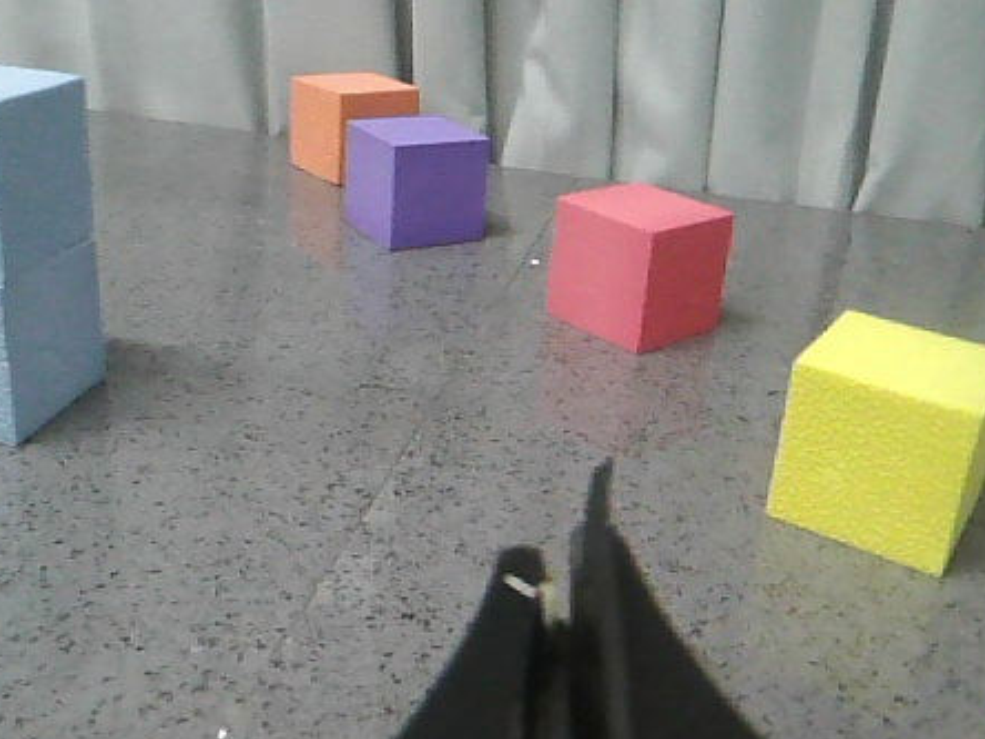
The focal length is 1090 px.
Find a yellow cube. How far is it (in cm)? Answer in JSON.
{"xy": [895, 409], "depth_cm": 34.3}
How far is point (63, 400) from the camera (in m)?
0.403
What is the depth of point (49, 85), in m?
0.371
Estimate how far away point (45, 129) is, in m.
0.372
